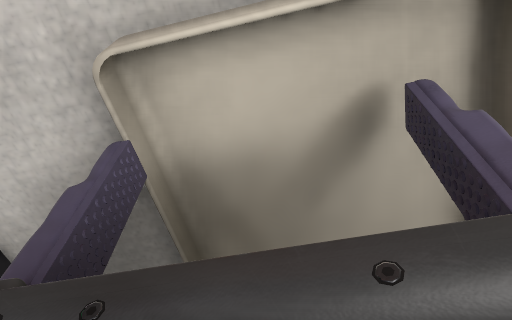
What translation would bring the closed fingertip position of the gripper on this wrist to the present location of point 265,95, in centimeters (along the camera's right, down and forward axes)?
(0.1, -1.8, 1.3)

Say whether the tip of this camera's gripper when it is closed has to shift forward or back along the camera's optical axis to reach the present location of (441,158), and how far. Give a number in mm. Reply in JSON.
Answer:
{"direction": "back", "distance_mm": 40}

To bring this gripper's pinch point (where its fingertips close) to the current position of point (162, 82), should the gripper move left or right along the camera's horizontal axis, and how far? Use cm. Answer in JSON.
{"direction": "left", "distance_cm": 4.5}

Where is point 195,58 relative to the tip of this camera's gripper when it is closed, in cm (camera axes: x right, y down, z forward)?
(-2.9, -3.2, 0.5)

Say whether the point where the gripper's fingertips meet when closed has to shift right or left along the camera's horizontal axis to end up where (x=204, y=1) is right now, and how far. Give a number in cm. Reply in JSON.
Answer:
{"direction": "left", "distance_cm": 2.4}

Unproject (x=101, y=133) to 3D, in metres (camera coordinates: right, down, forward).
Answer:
(-0.076, -0.013, 0.182)

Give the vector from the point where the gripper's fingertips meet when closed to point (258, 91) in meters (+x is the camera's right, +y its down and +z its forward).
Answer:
(-0.003, -0.020, 0.012)

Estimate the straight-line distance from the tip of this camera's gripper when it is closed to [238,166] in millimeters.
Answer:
39

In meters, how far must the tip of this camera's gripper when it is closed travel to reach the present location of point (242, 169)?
0.040

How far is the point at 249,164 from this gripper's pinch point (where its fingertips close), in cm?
3.7

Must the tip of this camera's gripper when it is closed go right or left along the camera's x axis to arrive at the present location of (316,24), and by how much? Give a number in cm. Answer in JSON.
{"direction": "right", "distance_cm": 2.1}

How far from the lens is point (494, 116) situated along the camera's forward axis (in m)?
0.161

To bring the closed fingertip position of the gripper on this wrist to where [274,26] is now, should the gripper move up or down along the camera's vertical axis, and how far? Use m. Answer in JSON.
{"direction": "up", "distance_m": 0.043}

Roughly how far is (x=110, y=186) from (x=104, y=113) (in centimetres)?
5.6

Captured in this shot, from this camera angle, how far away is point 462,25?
0.483 feet

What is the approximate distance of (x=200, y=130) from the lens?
176 mm

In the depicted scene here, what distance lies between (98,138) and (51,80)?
0.033 m

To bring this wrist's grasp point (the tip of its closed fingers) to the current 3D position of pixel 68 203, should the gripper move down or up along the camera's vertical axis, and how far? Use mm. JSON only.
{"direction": "down", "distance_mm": 25}

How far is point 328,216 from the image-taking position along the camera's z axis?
0.204 meters

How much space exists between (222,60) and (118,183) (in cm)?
6.6
